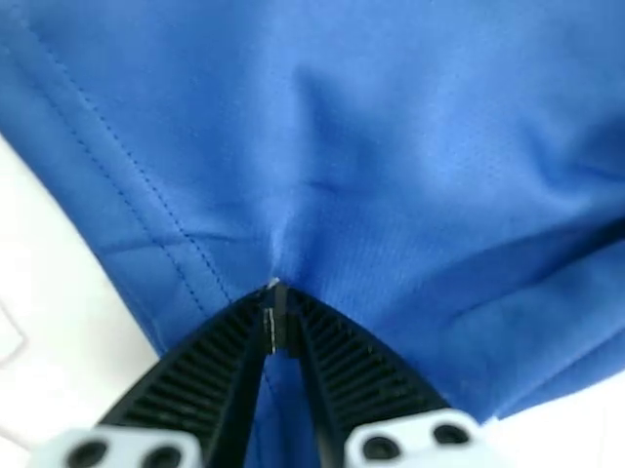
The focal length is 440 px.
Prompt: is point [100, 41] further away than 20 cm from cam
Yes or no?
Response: No.

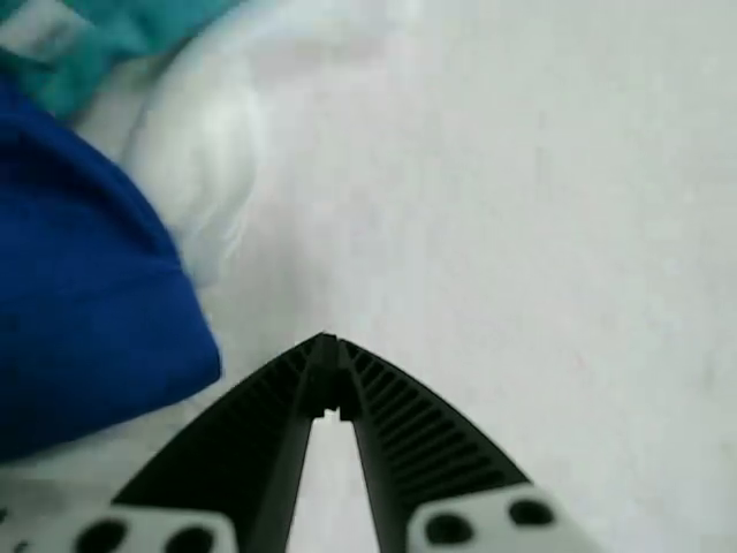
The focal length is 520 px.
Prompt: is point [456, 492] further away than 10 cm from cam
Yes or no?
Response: No.

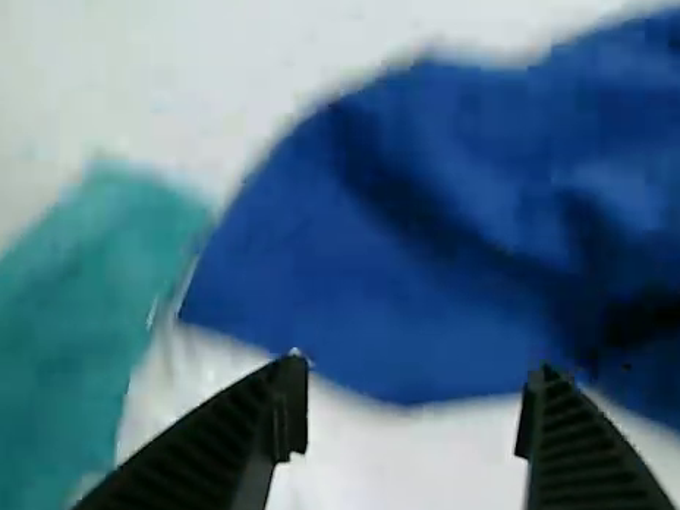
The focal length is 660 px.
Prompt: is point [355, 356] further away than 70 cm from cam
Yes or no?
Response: No.

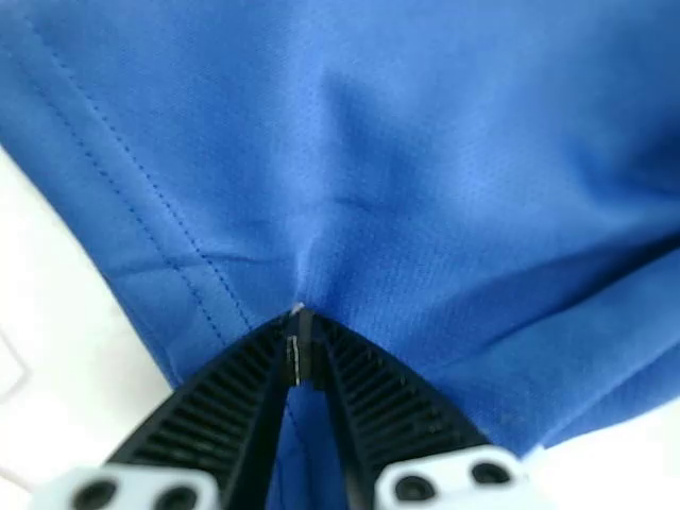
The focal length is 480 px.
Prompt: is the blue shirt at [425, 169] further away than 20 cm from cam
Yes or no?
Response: No.

